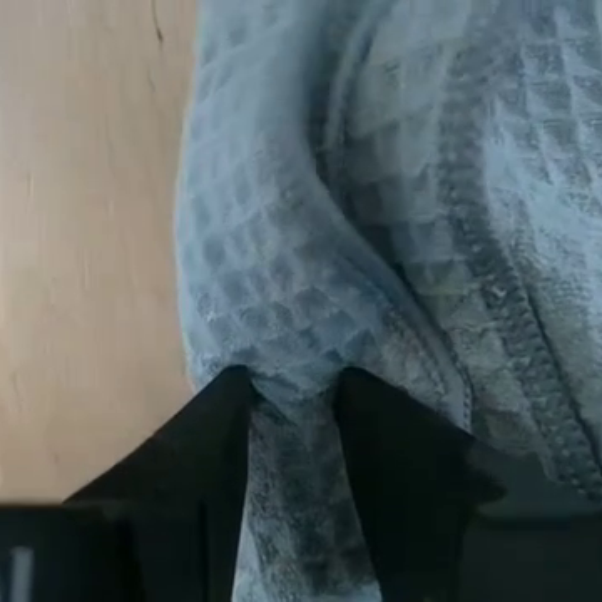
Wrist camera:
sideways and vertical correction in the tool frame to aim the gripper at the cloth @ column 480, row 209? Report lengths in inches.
Shift 1.4in to the right and 1.4in up.
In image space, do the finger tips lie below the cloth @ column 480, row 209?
Yes.
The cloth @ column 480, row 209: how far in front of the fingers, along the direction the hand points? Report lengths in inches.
It's 0.4in.
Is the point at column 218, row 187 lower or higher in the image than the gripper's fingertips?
In the image, the point at column 218, row 187 appears higher than the gripper's fingertips.
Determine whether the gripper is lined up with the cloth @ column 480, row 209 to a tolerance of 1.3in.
no
